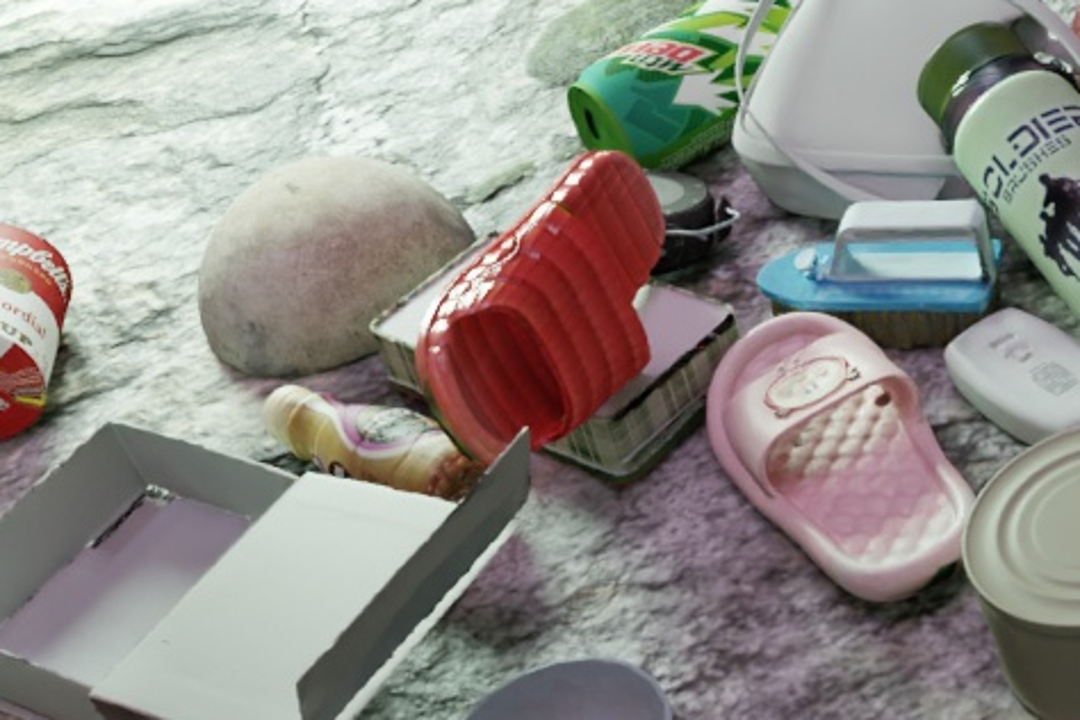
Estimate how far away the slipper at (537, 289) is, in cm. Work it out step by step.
Edges: (440, 416), (661, 209)
Physical size across the line of sight ≈ 15.6 cm
Apparent size = √((661 − 440)² + (416 − 209)²) = 303 px
Focal length ≈ 2090 px
Distance = focal length × physical size / apparent size = 2090 × 15.6 / 303 = 107.6 cm
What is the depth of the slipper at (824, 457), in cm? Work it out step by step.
Edges: (735, 344), (953, 564)
Physical size across the line of sight ≈ 15.7 cm
Apparent size = √((953 − 735)² + (564 − 344)²) = 310 px
Distance = focal length × physical size / apparent size = 2090 × 15.7 / 310 = 105.8 cm
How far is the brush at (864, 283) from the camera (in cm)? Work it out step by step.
Edges: (757, 277), (997, 272)
Physical size across the line of sight ≈ 13.1 cm
Apparent size = √((997 − 757)² + (277 − 272)²) = 240 px
Distance = focal length × physical size / apparent size = 2090 × 13.1 / 240 = 114.1 cm
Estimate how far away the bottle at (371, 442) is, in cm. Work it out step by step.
Edges: (264, 417), (481, 467)
Physical size across the line of sight ≈ 12.0 cm
Apparent size = √((481 − 264)² + (467 − 417)²) = 223 px
Distance = focal length × physical size / apparent size = 2090 × 12.0 / 223 = 112.5 cm
